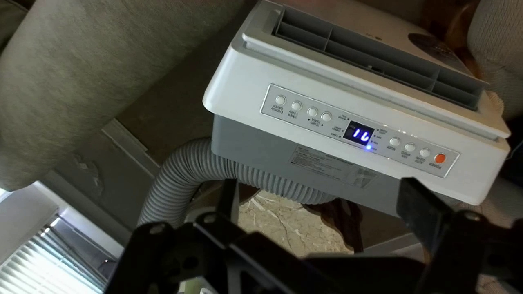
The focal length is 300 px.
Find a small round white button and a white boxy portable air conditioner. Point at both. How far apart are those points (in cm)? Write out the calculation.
Small round white button: at (410, 147), depth ≈ 46.0 cm
White boxy portable air conditioner: at (351, 98), depth ≈ 44.1 cm
Offset across the image ≈ 12.0 cm
Depth offset = 46.0 - 44.1 = 1.9 cm
Distance = √(offset across the image² + depth offset²) = √(12.0² + 1.9²) = 12.1 cm
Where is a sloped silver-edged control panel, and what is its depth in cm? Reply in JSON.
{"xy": [384, 132], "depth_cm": 45.7}
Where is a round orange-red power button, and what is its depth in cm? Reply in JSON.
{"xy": [439, 158], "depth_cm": 46.6}
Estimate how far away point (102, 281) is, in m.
1.22
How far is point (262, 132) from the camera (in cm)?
49.9
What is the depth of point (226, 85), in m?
0.44
